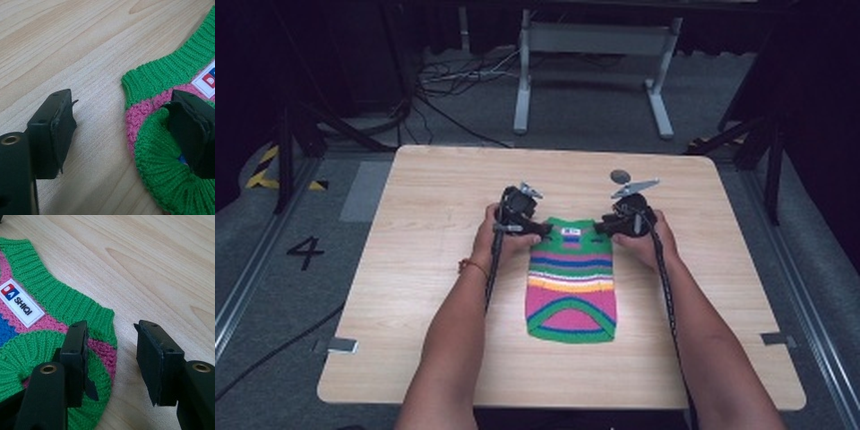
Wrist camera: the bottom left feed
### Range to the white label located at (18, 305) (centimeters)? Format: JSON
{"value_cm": 12.4}

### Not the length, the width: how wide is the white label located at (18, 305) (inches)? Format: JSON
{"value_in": 0.6}

